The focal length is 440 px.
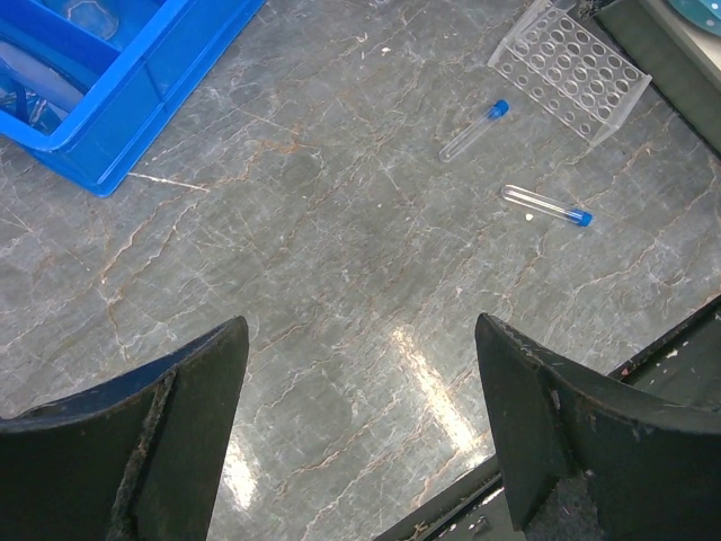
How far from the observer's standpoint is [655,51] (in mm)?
425

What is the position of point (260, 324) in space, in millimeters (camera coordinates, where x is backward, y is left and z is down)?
(-334, 80, 39)

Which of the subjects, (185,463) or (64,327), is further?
(64,327)

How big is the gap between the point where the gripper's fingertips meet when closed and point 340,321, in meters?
0.197

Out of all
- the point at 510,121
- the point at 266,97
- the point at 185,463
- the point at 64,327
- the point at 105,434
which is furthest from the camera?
the point at 510,121

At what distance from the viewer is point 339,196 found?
0.369 metres

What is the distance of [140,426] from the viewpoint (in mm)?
79

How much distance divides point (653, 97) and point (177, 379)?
0.533m

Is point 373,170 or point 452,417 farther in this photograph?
point 373,170

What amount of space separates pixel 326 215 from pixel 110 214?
0.164 m

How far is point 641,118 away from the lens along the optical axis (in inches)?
17.47

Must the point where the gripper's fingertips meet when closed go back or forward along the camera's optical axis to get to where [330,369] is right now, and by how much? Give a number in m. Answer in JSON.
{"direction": "forward", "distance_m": 0.186}

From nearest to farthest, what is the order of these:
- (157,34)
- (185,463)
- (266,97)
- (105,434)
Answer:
(105,434), (185,463), (157,34), (266,97)

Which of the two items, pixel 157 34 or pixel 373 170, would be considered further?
pixel 373 170

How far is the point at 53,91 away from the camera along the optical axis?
1.103 ft

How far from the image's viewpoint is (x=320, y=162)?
373mm

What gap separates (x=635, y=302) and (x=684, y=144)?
0.606 ft

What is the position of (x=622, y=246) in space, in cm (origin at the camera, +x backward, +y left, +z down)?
(-40.4, -23.6, -2.4)

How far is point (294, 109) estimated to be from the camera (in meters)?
0.380

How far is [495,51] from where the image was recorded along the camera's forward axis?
0.408 meters

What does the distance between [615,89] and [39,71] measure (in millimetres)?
488

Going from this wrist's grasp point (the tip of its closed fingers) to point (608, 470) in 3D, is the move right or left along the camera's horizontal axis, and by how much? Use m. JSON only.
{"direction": "right", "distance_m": 0.040}

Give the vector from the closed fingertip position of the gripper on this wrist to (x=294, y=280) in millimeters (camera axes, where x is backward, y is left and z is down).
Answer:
(-197, 55, -12)

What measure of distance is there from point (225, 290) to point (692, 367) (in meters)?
0.404

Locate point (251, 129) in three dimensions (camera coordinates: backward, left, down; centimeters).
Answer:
(-36.9, 9.7, -12.0)

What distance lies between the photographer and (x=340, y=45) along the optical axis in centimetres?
40.3

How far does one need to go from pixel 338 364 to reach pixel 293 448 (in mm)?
67
